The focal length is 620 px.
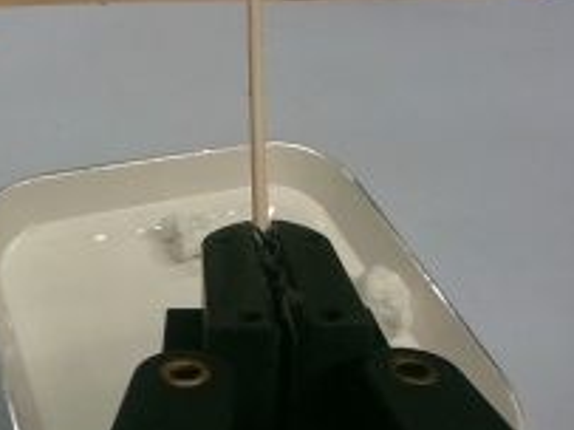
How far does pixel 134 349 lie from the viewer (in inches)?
7.58

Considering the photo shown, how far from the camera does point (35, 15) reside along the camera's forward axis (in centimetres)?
30.3

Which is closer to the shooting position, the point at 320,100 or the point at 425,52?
the point at 320,100

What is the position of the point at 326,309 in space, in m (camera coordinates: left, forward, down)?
(-0.005, 0.080, 0.012)

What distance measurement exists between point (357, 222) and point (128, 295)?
0.097 m

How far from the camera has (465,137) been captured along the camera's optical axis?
0.337m

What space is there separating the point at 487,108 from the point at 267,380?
1.044 feet

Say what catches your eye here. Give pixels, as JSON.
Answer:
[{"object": "thin wooden skewer", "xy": [255, 72]}]

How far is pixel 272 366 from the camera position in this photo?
0.076 metres

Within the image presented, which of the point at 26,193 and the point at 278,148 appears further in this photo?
the point at 278,148

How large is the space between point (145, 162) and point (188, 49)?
4.47 inches

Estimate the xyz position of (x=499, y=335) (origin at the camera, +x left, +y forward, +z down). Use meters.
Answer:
(-0.081, 0.249, 0.047)

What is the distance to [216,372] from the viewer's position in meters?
0.070

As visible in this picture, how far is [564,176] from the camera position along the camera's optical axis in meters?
0.338

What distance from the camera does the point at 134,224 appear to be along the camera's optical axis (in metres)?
0.227

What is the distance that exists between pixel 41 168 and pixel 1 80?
58mm

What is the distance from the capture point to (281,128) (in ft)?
0.975
